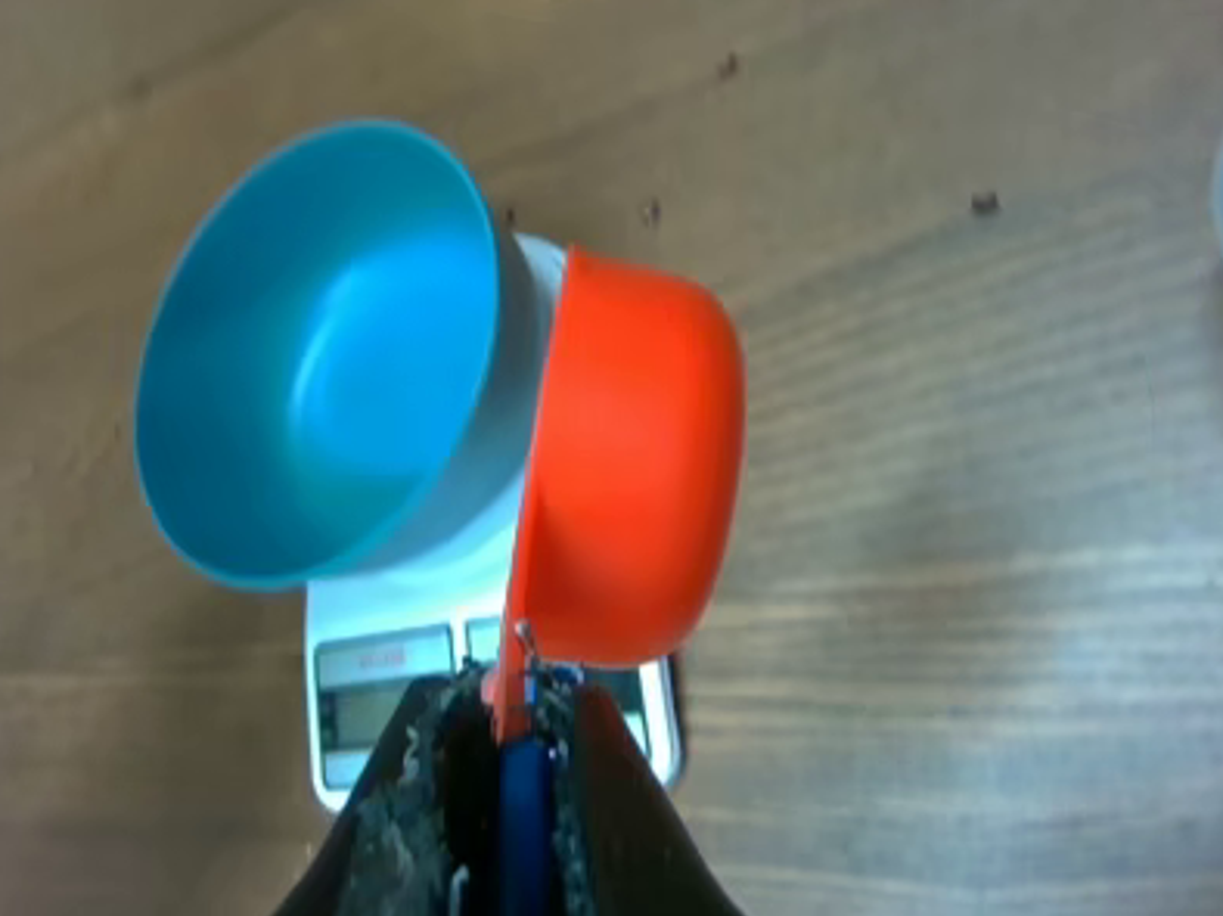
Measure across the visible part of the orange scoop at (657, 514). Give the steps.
Physical size ≈ 2.7 cm
Edges: (526, 493), (728, 526)
Apparent size = sqrt((728 - 526)^2 + (526 - 493)^2) = 205 px
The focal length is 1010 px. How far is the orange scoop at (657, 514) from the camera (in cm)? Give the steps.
Distance = focal length * physical size / apparent size = 1010 * 2.7 / 205 = 13.3 cm
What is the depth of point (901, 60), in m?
0.378
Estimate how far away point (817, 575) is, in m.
0.333
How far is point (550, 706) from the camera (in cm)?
8.6
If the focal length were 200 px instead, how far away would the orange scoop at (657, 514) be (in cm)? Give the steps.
Distance = focal length * physical size / apparent size = 200 * 2.7 / 205 = 2.6 cm
